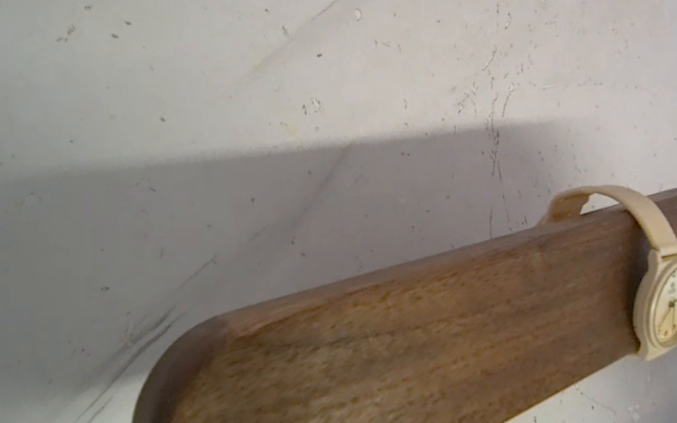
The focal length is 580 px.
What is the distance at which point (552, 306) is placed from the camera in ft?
0.57

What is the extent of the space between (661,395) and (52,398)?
30.4 cm

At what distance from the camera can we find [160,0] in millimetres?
237

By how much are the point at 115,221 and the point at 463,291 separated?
0.400 feet

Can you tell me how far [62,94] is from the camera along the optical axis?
0.693 ft

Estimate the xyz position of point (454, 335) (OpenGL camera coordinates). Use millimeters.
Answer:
(32, -32, -154)

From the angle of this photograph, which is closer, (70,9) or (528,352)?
(528,352)

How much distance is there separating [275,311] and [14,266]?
0.10 metres

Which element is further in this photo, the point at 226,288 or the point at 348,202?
the point at 348,202

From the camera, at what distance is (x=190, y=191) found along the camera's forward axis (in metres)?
0.22

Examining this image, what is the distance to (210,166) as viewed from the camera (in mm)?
228

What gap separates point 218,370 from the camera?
0.12 m

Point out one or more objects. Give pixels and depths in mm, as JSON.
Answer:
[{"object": "brown wooden stand", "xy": [400, 367], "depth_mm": 145}, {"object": "beige watch", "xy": [664, 305], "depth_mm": 192}]

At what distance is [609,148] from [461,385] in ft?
0.82

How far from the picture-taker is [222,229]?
0.733 feet

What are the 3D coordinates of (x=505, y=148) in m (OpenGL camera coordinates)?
(0.091, 0.031, -0.303)

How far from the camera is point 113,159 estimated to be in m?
0.21

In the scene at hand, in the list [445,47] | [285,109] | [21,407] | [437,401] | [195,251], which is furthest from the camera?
[445,47]
